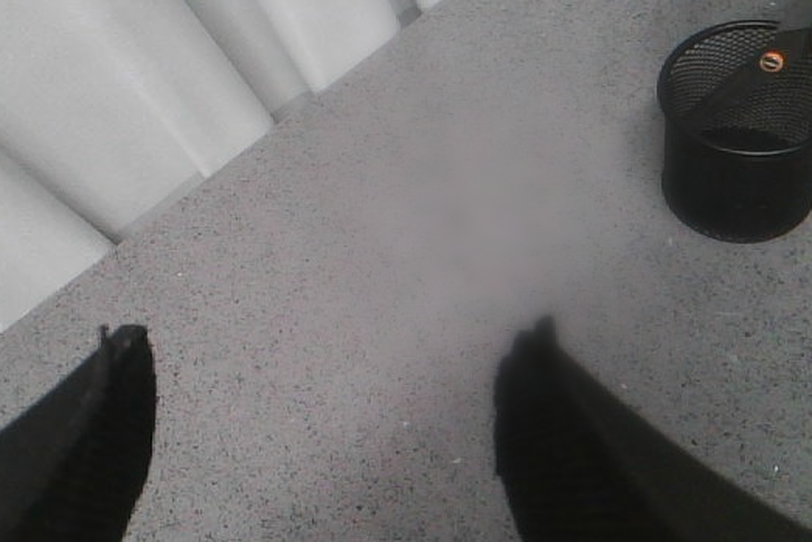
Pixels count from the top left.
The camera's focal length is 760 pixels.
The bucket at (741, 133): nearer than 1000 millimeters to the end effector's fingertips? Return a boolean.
True
